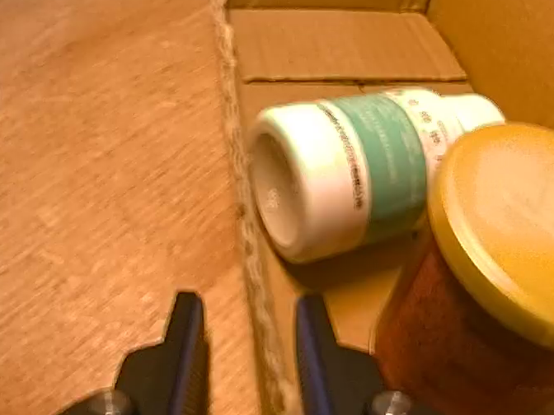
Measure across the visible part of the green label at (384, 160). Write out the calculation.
Actual size ~ 3.7 cm
Edge pixels: (368, 95), (403, 231)
Size in pixels = sqrt((403 - 368)**2 + (231 - 95)**2) = 140 px
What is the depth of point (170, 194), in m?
0.16
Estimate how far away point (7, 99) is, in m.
0.18
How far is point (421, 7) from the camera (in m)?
0.23
